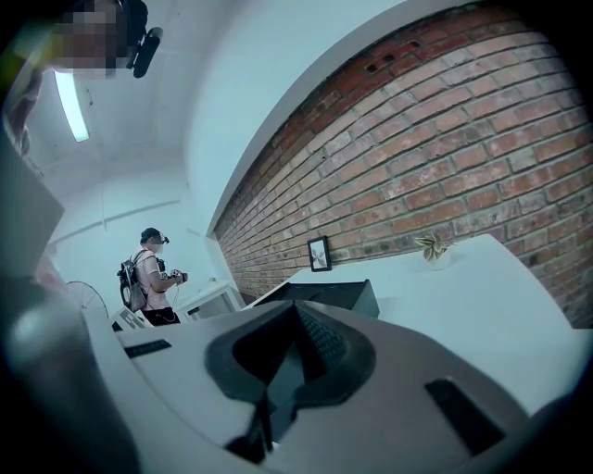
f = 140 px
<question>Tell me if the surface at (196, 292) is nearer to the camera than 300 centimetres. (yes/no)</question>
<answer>yes</answer>
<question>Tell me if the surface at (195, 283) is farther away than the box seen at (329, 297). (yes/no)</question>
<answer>yes</answer>
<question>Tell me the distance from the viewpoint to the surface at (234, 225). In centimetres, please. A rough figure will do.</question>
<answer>129 centimetres</answer>
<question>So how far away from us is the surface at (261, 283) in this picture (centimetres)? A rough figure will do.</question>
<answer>125 centimetres</answer>
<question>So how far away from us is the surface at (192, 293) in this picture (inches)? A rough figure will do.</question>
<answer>62 inches</answer>
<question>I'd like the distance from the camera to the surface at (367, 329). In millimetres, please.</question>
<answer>64 millimetres</answer>
